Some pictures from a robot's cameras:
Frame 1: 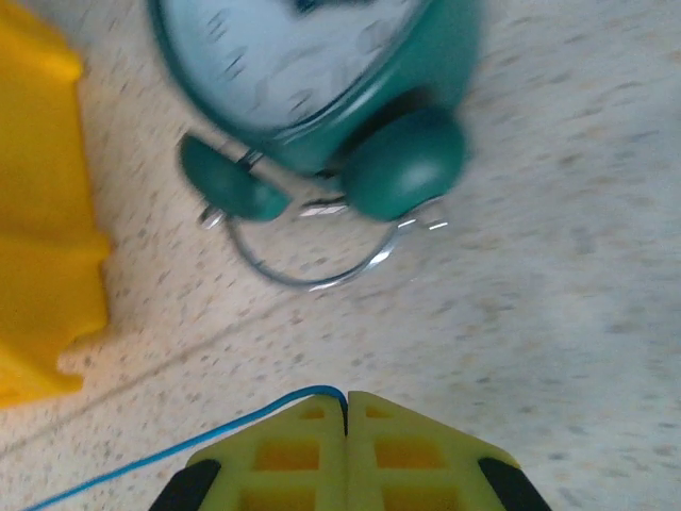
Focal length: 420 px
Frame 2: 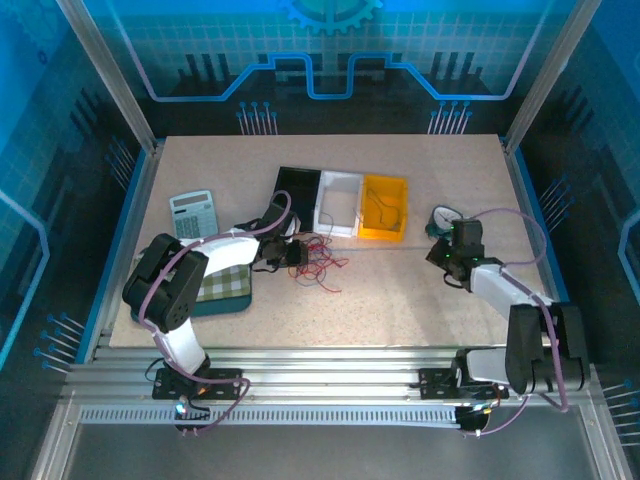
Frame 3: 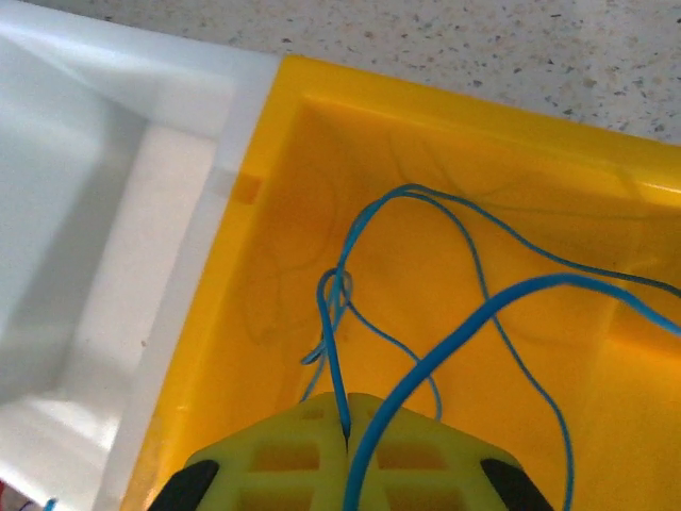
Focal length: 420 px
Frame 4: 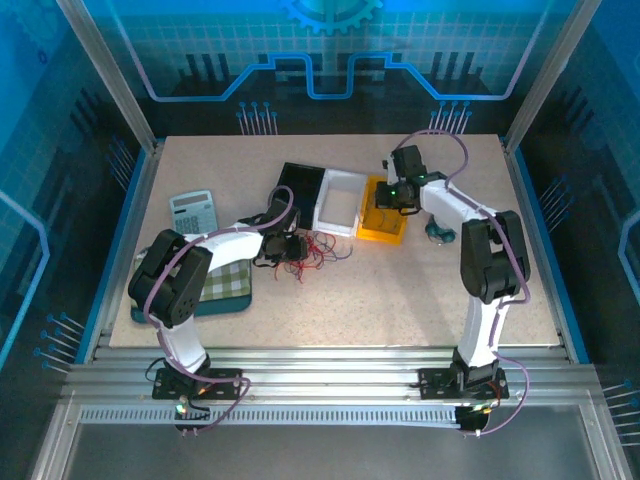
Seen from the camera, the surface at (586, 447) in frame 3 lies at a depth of 14 centimeters.
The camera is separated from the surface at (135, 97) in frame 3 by 17 centimeters.
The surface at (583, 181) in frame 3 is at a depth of 9 centimeters.
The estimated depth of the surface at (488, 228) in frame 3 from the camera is 16 centimeters.
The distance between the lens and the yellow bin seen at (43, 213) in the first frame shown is 15 centimeters.
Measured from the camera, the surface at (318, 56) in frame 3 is 19 centimeters away.
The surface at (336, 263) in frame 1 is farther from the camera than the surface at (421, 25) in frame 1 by 6 centimeters.
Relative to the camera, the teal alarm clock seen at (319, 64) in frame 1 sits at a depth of 11 centimeters.
